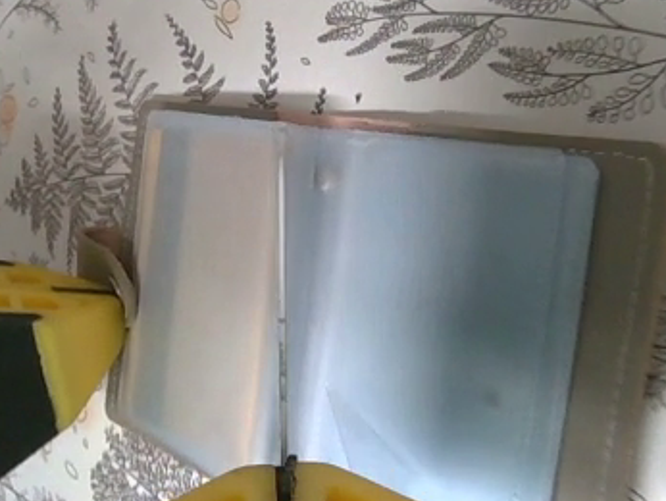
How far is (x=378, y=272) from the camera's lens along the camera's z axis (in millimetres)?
173

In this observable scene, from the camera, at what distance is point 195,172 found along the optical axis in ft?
0.675

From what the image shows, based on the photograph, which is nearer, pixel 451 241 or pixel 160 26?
pixel 451 241

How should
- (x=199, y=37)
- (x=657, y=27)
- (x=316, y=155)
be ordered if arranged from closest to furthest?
1. (x=657, y=27)
2. (x=316, y=155)
3. (x=199, y=37)

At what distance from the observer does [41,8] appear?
0.271 meters

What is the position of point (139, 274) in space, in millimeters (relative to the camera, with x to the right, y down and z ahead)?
(-57, 7, 220)

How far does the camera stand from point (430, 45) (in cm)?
17.3

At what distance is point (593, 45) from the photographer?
15.1cm

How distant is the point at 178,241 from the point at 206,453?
5.8 cm

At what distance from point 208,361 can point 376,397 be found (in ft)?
0.169

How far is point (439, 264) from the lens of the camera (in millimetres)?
165

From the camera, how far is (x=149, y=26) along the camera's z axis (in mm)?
233

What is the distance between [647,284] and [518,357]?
28 millimetres

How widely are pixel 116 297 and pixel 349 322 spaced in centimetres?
8.3

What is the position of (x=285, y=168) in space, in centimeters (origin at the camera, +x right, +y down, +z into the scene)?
(-1.2, -2.1, 18.9)

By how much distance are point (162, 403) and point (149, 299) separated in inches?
1.18

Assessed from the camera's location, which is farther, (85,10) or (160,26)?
(85,10)

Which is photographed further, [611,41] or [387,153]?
[387,153]

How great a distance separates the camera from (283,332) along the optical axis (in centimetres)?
18.7

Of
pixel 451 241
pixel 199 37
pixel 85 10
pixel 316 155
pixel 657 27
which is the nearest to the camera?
pixel 657 27

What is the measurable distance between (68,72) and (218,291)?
0.116m

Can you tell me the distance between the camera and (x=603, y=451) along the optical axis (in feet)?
0.494

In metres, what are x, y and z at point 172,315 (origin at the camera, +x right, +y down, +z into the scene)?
(-0.045, 0.018, 0.209)
